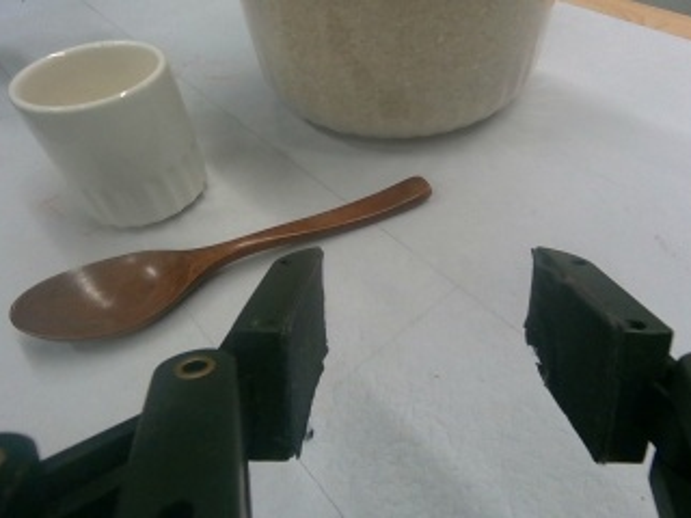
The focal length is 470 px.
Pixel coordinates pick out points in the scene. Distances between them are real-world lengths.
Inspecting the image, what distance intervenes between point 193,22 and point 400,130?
0.887ft

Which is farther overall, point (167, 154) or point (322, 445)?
point (167, 154)

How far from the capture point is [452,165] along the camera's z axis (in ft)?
0.829

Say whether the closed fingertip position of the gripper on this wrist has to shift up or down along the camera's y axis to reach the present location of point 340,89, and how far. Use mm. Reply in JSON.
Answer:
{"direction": "up", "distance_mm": 91}

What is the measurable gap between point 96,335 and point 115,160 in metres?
0.074

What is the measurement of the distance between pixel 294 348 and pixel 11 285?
0.670 feet

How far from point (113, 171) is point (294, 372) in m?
0.172

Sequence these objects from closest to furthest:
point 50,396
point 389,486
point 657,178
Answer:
1. point 389,486
2. point 50,396
3. point 657,178

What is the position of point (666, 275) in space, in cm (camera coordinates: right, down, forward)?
(13.8, 0.7, 19.0)

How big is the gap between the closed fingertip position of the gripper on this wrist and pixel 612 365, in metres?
0.049

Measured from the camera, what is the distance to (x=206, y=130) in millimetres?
298

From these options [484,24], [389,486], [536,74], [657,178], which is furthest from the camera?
[536,74]

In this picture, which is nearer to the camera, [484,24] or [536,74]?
[484,24]

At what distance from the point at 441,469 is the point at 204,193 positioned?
18.2 centimetres

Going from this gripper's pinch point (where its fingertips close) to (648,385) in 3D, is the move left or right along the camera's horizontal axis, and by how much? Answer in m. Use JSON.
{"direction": "right", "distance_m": 0.027}

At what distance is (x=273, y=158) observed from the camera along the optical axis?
27.2 cm

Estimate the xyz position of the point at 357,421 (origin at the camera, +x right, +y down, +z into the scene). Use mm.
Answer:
(4, 57, 164)

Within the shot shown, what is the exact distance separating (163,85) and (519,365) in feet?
0.612

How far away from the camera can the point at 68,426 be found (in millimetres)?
175

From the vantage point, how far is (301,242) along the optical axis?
0.732 ft

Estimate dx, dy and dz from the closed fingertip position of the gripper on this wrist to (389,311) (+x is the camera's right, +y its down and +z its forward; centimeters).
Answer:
(0.0, 1.5, 8.2)

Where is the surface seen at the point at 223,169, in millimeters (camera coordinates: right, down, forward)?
(-68, -50, 270)

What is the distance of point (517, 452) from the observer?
150 millimetres

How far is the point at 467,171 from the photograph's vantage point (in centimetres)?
24.8

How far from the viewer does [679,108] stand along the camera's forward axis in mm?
269

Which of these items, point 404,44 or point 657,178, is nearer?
point 404,44

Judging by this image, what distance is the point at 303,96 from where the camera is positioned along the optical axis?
25.4cm
